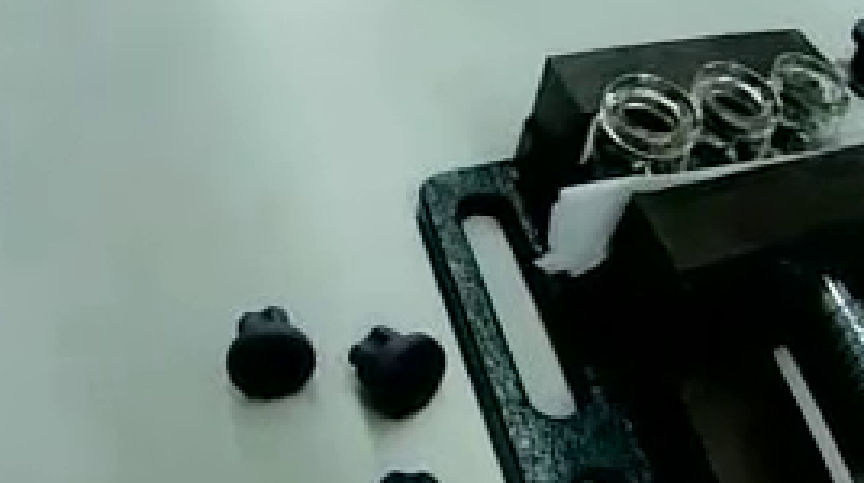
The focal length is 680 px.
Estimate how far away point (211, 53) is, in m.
0.219
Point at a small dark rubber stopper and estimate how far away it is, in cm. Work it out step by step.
Position in the image: (269, 355)
Edges: (238, 325), (296, 390)
Size in pixels = √((296 − 238)² + (390 − 325)²) = 87 px
Physical size ≈ 1.9 cm
Distance = focal length × physical size ÷ size in pixels = 680 × 1.9 ÷ 87 = 14.9 cm
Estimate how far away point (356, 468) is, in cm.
13.5
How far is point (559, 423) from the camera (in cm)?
13.5
